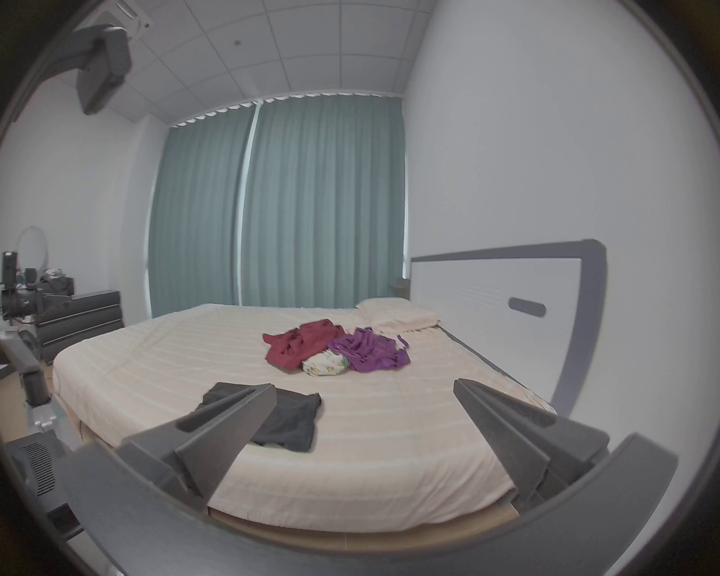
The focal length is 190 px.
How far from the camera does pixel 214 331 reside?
951 mm

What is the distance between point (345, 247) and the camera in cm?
195.9

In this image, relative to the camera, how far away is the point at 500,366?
0.564m

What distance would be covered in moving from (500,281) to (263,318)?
1.410 m

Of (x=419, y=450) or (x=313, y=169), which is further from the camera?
(x=313, y=169)

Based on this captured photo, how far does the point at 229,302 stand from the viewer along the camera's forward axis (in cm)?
193.7

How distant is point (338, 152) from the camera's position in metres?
1.835

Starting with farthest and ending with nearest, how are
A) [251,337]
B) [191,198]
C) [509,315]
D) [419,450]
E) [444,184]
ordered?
[191,198]
[444,184]
[251,337]
[509,315]
[419,450]

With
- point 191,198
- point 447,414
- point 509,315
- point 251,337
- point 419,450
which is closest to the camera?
point 419,450

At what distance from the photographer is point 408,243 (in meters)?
1.847

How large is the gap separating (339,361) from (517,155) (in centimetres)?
94.0

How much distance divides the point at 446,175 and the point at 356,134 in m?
1.433

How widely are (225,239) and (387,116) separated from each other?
234.3 cm

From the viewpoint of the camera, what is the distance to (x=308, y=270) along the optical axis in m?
1.957

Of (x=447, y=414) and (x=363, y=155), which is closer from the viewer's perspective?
(x=447, y=414)

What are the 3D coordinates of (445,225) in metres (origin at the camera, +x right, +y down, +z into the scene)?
(0.512, -0.376, 1.067)

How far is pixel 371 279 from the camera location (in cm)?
206.0

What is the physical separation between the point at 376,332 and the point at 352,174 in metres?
1.677

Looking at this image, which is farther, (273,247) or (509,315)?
(273,247)

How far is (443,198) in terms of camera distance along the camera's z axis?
108.0cm

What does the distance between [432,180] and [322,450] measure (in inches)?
60.84

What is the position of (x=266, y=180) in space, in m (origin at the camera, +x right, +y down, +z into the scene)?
(-1.016, -1.174, 1.819)

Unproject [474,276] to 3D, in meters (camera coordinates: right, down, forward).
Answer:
(0.502, -0.052, 0.769)
